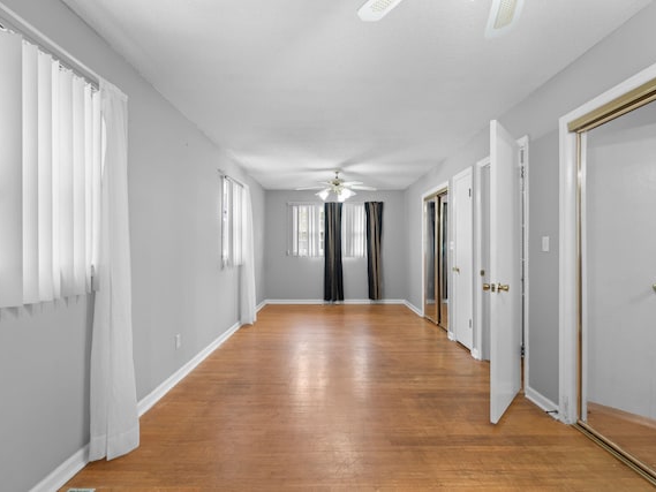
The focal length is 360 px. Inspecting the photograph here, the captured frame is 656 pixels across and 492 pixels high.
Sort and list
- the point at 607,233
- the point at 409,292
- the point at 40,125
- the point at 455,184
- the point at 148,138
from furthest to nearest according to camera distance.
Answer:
1. the point at 409,292
2. the point at 455,184
3. the point at 148,138
4. the point at 607,233
5. the point at 40,125

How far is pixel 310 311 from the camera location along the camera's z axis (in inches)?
265

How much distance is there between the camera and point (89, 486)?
5.94 ft

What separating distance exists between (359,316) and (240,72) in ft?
15.2

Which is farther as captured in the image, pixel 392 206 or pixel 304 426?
pixel 392 206

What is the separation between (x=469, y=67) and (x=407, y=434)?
2.48 meters

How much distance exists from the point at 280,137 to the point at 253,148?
22.5 inches

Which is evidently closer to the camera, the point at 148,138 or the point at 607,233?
the point at 607,233

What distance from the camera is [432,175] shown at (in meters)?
5.65

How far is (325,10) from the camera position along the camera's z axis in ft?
6.14

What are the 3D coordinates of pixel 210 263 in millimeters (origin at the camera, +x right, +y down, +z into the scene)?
(-1342, 198, 4111)

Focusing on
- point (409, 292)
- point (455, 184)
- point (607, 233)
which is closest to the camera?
point (607, 233)

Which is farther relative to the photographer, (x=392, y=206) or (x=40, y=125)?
(x=392, y=206)

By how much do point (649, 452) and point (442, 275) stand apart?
3.60m

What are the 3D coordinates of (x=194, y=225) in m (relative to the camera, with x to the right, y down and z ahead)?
(-1.34, -0.21, 3.62)

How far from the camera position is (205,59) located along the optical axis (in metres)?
2.36

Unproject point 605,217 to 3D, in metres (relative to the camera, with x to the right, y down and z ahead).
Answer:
(1.75, -0.18, 2.28)

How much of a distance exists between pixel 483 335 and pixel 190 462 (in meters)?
3.05

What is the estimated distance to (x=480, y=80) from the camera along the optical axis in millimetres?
2660

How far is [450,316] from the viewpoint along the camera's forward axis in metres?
4.84

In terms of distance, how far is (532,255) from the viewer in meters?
2.88

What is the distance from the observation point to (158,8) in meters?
1.87

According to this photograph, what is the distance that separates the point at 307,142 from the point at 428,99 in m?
1.59
